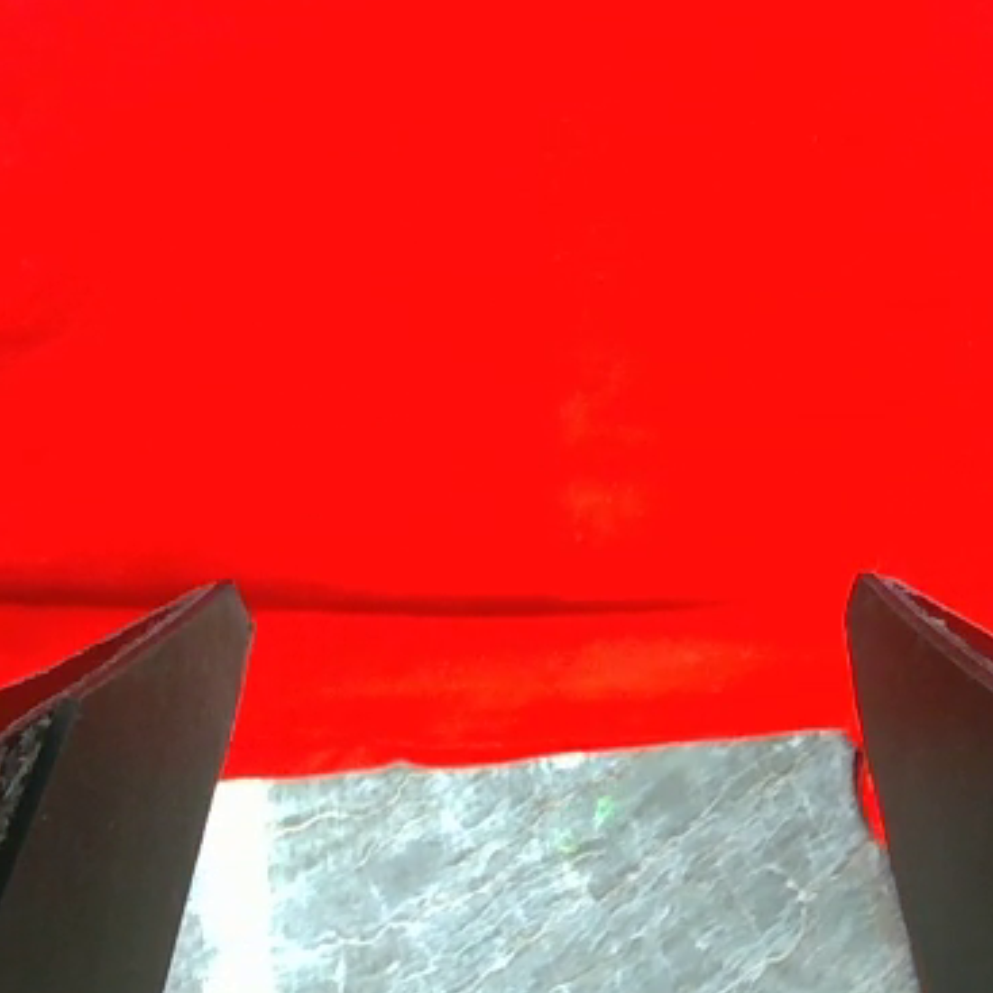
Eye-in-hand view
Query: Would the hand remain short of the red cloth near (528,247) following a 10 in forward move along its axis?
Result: no
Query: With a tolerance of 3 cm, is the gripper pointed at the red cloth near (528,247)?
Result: no
